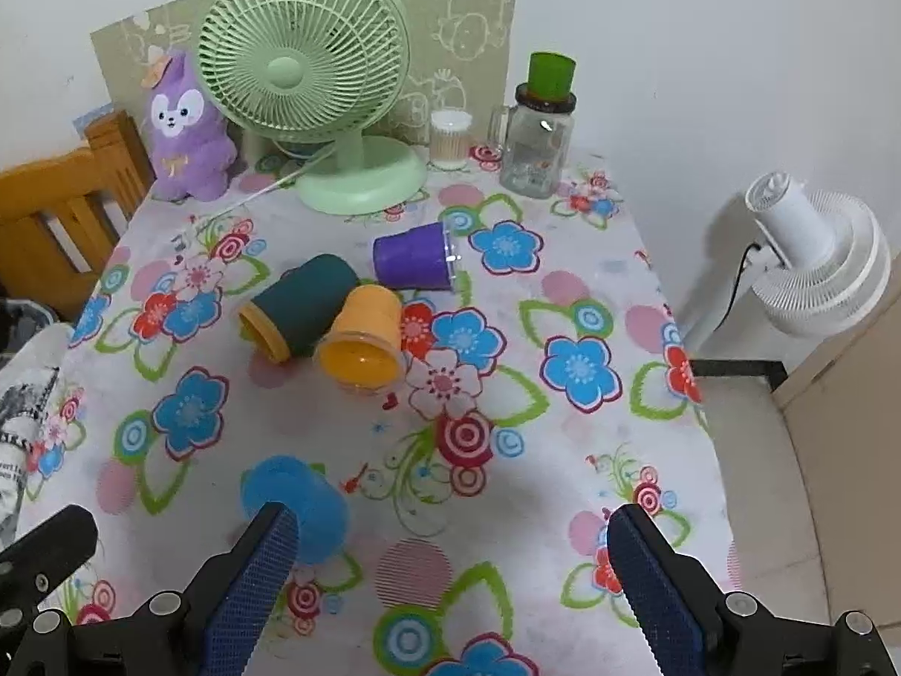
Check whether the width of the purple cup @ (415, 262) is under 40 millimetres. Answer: nope
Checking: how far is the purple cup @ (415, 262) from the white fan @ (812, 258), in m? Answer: 0.632
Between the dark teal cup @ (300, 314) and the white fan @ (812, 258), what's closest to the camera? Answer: dark teal cup
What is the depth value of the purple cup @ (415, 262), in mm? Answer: 417
